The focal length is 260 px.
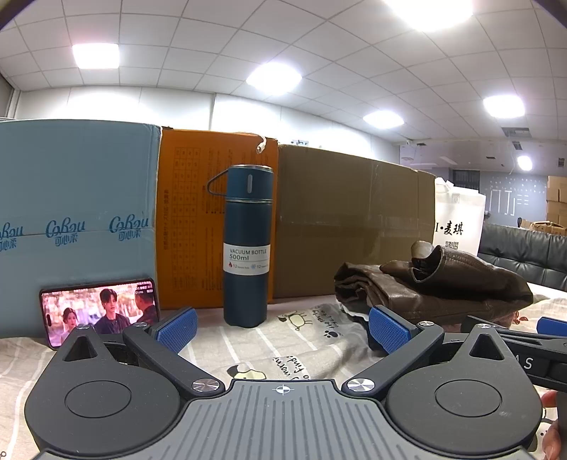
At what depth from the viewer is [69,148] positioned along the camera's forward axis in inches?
8.53

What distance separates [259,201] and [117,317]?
237 millimetres

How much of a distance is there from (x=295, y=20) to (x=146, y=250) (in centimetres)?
259.7

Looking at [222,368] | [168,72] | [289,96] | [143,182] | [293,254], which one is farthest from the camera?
[289,96]

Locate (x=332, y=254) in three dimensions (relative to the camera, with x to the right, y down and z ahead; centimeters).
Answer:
(9.0, 2.4, 49.3)

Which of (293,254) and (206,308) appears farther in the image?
(293,254)

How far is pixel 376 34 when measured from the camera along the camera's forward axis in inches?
72.26

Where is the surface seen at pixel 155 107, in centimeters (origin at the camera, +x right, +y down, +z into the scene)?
(-194.1, -201.3, 320.9)

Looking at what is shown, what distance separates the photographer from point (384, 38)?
1867 millimetres

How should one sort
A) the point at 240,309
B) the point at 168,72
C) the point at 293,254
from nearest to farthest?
the point at 240,309, the point at 293,254, the point at 168,72

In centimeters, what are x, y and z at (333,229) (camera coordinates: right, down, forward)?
(9.2, -2.3, 48.7)

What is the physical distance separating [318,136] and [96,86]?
3899 millimetres

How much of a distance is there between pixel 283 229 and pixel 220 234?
0.110m

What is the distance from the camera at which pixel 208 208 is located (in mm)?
389

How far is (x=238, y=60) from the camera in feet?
8.684

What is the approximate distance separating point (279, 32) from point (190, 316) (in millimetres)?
2896

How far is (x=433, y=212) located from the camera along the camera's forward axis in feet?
1.873

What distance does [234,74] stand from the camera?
3.022m

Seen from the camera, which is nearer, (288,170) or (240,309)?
(240,309)

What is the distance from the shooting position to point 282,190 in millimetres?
440

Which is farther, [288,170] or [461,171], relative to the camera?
[461,171]

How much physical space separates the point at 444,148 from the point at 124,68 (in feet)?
19.140

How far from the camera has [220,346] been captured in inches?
11.36
